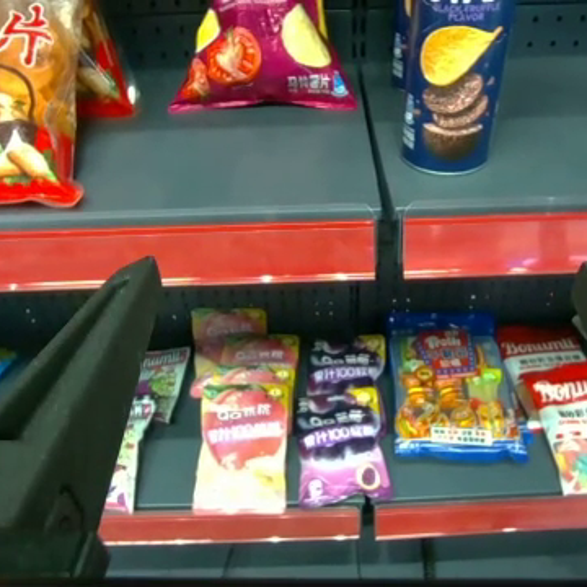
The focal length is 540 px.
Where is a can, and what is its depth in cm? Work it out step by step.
Position in the image: (459, 26)
Edge pixels: (407, 75), (497, 90)
Apparent size = sqrt((497 - 407)^2 + (90 - 75)^2) = 91 px
Physical size: about 6.1 cm
Distance = focal length * physical size / apparent size = 540 * 6.1 / 91 = 36.2 cm
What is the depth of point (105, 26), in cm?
48.5
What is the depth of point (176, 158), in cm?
41.7
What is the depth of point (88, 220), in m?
0.352
